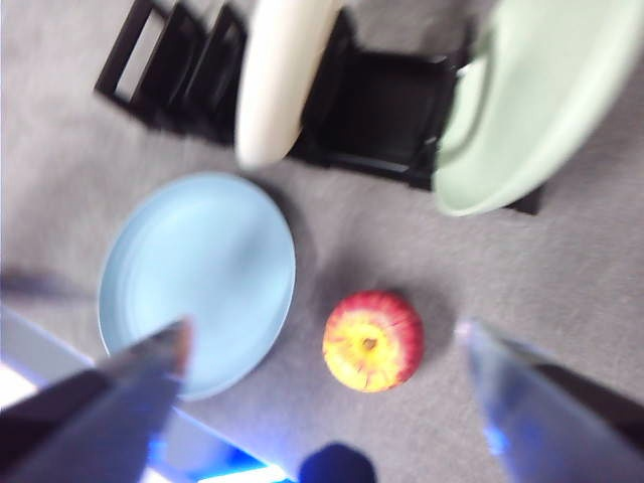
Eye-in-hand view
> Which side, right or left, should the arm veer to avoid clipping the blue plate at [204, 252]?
Right.
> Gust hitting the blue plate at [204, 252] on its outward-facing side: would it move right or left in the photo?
Right.
